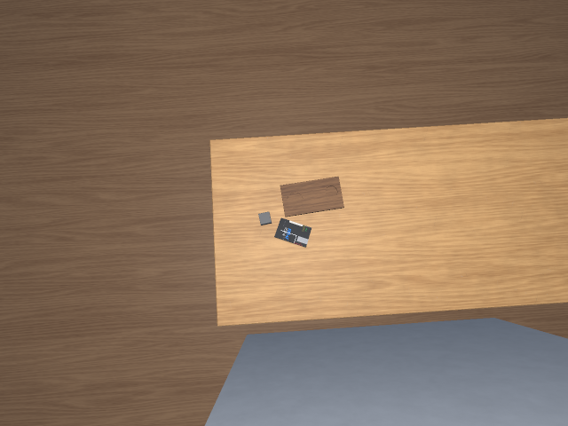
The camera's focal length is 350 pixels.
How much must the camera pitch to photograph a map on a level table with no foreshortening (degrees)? 7°
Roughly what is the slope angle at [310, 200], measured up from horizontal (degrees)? 0°
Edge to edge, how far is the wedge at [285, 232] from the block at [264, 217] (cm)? 2 cm
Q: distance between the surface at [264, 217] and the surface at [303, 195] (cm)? 12 cm
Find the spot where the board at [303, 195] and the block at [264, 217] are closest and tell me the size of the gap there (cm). 4 cm
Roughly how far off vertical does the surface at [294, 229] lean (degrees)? 64°
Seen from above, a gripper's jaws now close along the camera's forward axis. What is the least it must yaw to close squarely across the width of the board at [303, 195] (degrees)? 9°
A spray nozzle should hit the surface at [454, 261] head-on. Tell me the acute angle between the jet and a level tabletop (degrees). 90°
